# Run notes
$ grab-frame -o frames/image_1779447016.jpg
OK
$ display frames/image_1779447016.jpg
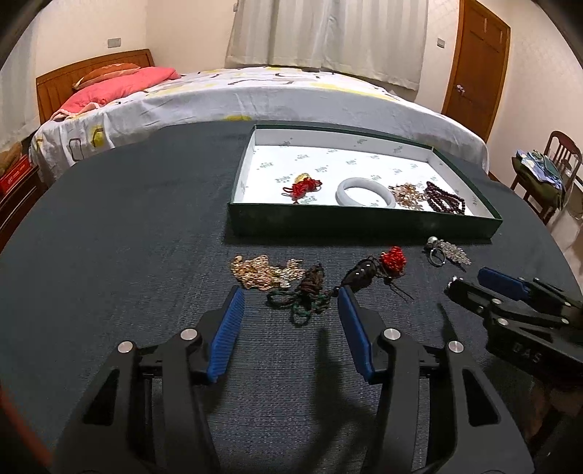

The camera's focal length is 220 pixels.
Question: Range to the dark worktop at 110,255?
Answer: The dark worktop at 110,255 sits about 6.3 in away.

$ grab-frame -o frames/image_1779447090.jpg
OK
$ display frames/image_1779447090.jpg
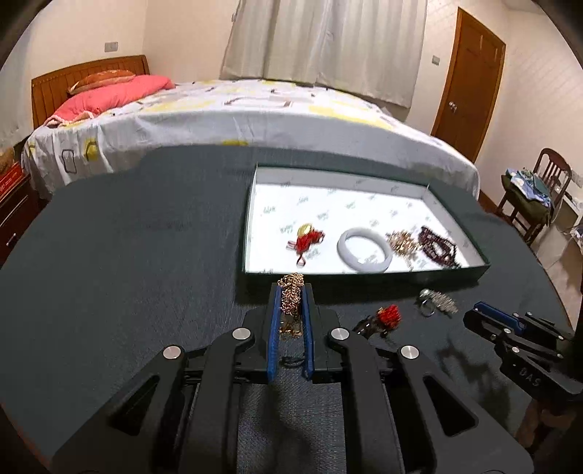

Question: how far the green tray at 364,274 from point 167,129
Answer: About 24.7 in apart.

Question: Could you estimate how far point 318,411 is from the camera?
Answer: About 5.0 in.

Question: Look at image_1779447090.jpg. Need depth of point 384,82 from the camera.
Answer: Around 57.6 in.

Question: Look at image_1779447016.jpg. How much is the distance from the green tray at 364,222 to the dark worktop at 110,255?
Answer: approx 9.3 in

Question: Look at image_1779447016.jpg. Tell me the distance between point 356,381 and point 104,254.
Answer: ~9.2 in

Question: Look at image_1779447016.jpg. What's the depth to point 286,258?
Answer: That's 7.0 in.

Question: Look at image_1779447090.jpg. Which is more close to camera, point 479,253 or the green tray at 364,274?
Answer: The green tray at 364,274 is the nearer one.

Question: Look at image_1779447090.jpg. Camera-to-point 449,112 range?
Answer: Depth: 63.2 in.

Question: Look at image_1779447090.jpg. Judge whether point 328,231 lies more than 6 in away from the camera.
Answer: yes

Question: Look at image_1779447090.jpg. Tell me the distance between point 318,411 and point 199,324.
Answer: About 4.7 in.

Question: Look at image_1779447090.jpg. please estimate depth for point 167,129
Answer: Around 20.3 in.

